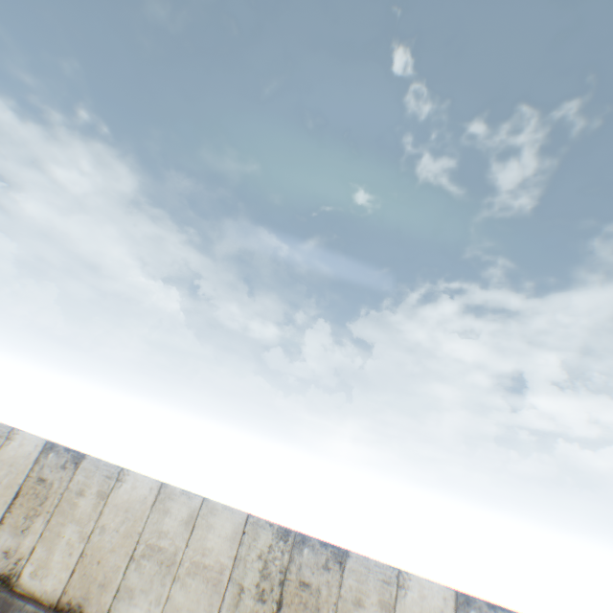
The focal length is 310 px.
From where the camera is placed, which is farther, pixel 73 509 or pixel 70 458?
pixel 70 458

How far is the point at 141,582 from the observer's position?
7.09 m

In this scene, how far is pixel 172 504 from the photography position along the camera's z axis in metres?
7.77

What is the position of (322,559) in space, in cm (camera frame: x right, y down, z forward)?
(36, 584, 707)

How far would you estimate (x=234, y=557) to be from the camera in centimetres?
719

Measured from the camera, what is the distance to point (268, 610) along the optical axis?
6734mm

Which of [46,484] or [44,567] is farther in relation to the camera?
[46,484]

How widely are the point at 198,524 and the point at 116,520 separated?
212 cm

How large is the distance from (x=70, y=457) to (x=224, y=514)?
15.3 feet

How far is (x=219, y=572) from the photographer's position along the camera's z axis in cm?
709

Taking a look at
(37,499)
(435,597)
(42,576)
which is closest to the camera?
(435,597)

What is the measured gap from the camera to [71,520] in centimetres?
774

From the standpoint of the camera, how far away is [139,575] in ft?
23.5

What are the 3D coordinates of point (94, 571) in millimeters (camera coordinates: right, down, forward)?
(-5016, 6261, 7246)

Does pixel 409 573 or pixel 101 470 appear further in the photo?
pixel 101 470

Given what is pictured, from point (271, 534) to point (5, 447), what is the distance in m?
7.91

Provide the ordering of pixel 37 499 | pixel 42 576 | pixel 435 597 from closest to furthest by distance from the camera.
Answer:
pixel 435 597
pixel 42 576
pixel 37 499

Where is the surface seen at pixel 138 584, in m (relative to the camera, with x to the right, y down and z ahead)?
(-3.88, 6.43, 7.08)

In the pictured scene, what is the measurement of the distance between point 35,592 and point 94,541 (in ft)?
4.81

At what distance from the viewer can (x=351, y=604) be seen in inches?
263

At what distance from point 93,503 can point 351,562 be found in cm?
663

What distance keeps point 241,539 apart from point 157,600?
2.14 metres

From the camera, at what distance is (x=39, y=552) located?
7484mm
